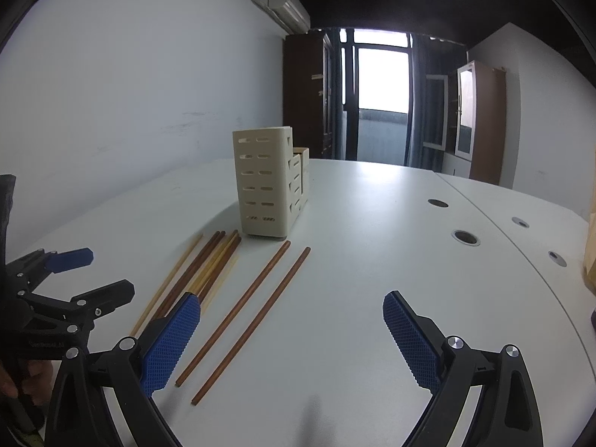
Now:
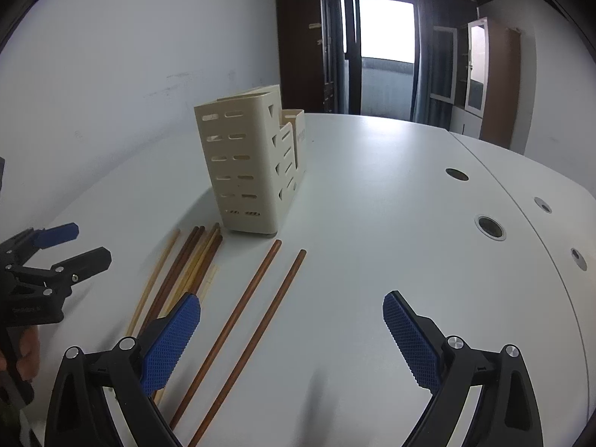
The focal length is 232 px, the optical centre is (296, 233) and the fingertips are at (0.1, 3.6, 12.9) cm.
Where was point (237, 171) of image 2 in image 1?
[260, 183]
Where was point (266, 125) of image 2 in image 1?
[285, 150]
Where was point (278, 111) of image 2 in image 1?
[292, 144]
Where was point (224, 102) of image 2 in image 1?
[256, 130]
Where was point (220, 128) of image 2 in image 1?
[251, 149]
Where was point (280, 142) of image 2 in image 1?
[292, 167]
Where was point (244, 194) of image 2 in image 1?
[264, 202]
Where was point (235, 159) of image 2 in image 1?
[260, 173]
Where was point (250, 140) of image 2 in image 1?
[273, 160]
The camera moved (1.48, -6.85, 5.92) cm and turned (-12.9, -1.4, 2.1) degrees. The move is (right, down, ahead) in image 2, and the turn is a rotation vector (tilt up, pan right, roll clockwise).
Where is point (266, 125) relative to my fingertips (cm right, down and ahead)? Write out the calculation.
In image 1: (285, 150)
Lens distortion: too large to triangulate
Depth by eye ~ 19.6 cm
Right of the camera ~ -2.8 cm
Down from the camera ~ -10.0 cm
From the fingertips = (right, down, depth) - fingertips = (-2.8, -10.0, 19.6) - (0.1, 3.6, 12.9) = (-2.9, -13.6, 6.7) cm
Between the fingers? no
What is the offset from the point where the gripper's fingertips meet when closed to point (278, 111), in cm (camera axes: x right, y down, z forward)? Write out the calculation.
In image 1: (292, 144)
Lens distortion: too large to triangulate
Depth by eye ~ 22.1 cm
Right of the camera ~ -1.9 cm
Down from the camera ~ -13.0 cm
From the fingertips = (right, down, depth) - fingertips = (-1.9, -13.0, 22.1) - (0.1, 3.6, 12.9) = (-2.0, -16.6, 9.2) cm
Between the fingers? no
